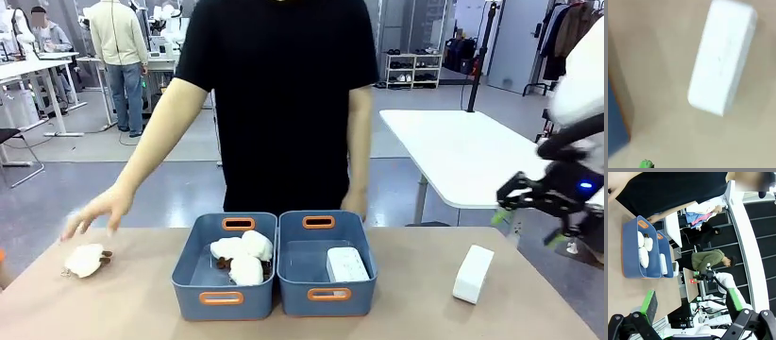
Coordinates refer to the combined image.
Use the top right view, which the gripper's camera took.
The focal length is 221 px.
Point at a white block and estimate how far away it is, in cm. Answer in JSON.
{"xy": [723, 74], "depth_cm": 24.9}
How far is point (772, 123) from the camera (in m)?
0.315
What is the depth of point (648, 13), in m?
0.344
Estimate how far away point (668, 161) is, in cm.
39.8
